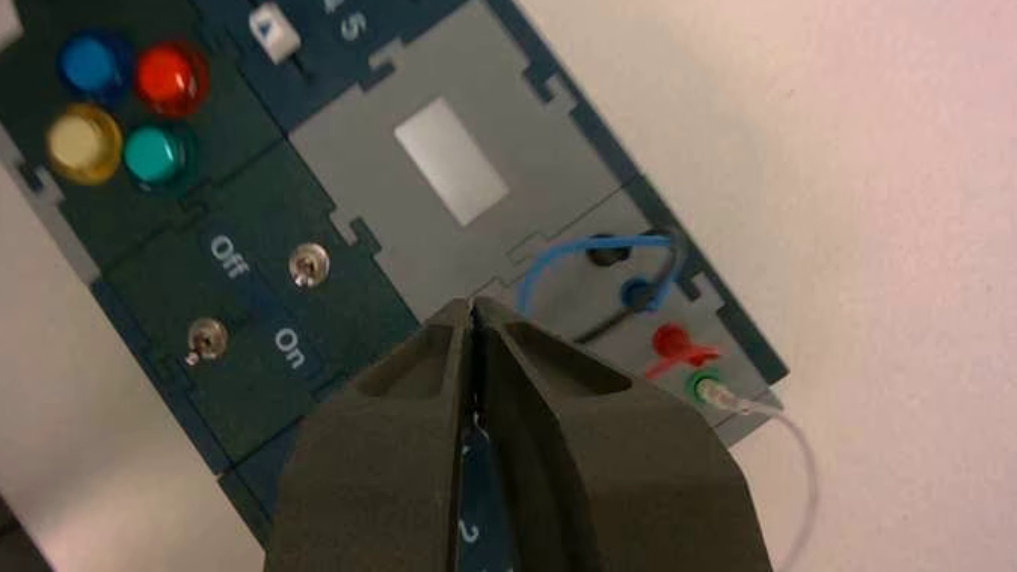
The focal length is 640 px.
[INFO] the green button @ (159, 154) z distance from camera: 26.4 cm
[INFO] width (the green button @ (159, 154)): 2.5 cm
